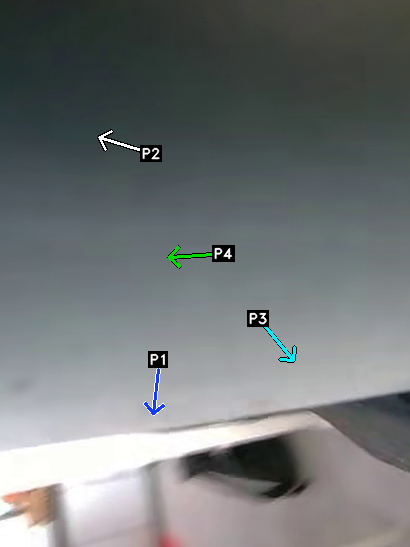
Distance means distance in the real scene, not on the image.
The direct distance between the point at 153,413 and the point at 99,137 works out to 1.3 inches.
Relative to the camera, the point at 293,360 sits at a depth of 2.4 inches.
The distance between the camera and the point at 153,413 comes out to 2.3 inches.
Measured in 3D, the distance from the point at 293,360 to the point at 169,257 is 0.9 inches.
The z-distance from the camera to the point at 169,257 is 2.0 inches.
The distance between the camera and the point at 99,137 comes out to 1.8 inches.
